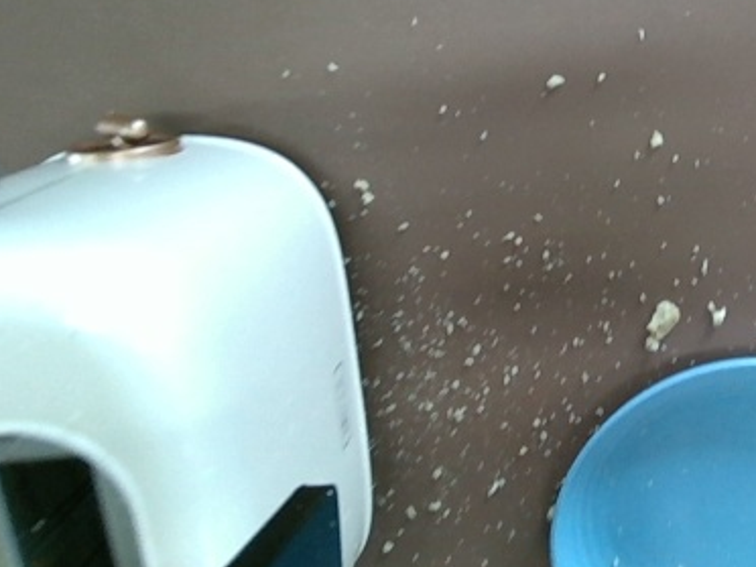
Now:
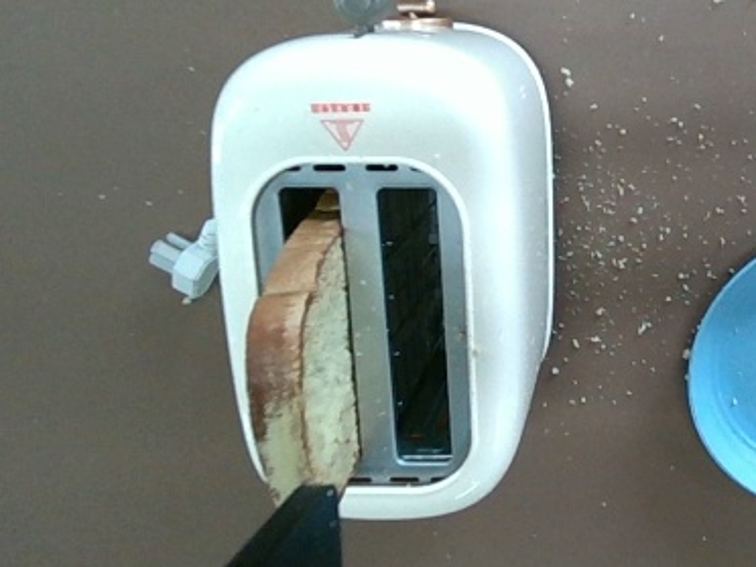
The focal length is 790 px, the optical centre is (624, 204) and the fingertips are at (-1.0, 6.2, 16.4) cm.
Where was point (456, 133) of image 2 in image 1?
[108, 380]
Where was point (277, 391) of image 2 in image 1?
out of view
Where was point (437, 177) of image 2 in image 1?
[84, 445]
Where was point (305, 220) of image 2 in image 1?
out of view
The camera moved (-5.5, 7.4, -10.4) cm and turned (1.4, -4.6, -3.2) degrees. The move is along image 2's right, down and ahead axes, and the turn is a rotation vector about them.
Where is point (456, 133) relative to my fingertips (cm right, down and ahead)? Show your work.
Match in image 1: (108, 380)
Lens distortion: small
Corrected for the turn = (108, 380) rotated by (-1.4, 4.6, 3.2) degrees = (183, 365)
Parallax in x = 183 - 456 = -273 px
Pixels from centre = 183 - 624 = -441 px
Depth = (focal length · move right - pixels from centre · move ahead) / parallax = (790 · (-5.5) - (-441) · (-10.4)) / (-273) = (-4345 - 4586.4) / (-273) = -8931.4 / (-273) = 32.7 cm
Right of the camera = (x - centre x) · depth / focal length = (456 - 624) · 32.7 / 790 = -7.0 cm
Down from the camera = (y - centre y) · depth / focal length = (133 - 204) · 32.7 / 790 = -2.9 cm
Offset = (right, down, depth) - fingertips = (-7.0, -2.9, 32.7) - (-1.0, 6.2, 16.4) = (-6.0, -9.1, 16.3) cm
Is that point where the fingertips would close? no
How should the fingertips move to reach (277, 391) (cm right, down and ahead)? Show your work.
Match in image 1: out of view, so can't triangulate
Depth ≈ 26.9 cm
Right of the camera = (x - centre x) · depth / focal length = (277 - 624) · 26.9 / 790 = -11.8 cm
Down from the camera = (y - centre y) · depth / focal length = (391 - 204) · 26.9 / 790 = 6.4 cm
Offset = (right, down, depth) - fingertips = (-11.8, 6.4, 26.9) - (-1.0, 6.2, 16.4) = (-10.8, 0.2, 10.5) cm
Is that point where the fingertips would close? no
